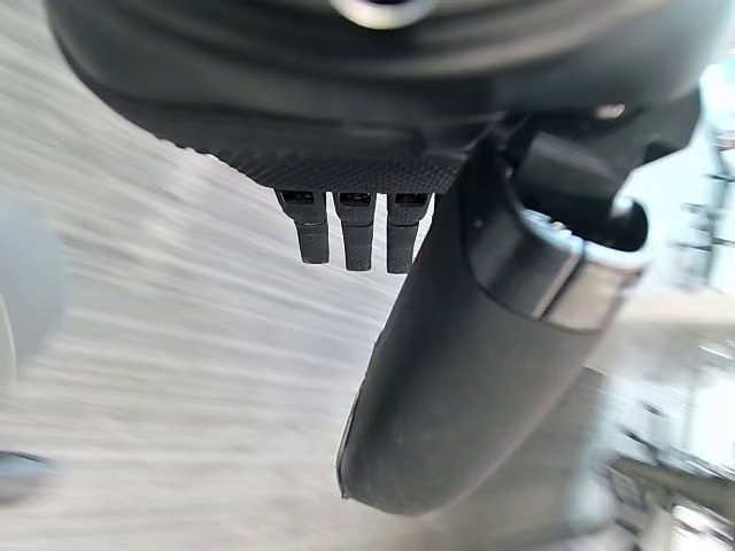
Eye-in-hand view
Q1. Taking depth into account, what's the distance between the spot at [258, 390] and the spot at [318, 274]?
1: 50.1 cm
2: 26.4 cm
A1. 2

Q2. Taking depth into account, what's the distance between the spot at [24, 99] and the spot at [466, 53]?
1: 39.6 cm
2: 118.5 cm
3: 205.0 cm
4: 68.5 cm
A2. 4

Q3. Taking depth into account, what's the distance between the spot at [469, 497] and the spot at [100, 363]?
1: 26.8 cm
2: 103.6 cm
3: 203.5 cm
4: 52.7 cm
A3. 2

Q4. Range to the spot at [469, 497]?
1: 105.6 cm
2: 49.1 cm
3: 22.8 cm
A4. 1

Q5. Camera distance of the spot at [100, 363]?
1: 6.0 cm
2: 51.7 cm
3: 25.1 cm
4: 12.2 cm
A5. 2

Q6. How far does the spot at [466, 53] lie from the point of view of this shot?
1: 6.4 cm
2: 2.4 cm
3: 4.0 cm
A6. 3

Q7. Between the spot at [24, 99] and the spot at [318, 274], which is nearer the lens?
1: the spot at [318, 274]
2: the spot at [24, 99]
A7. 2

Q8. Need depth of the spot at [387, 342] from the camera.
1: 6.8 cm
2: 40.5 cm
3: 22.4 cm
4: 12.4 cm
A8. 1

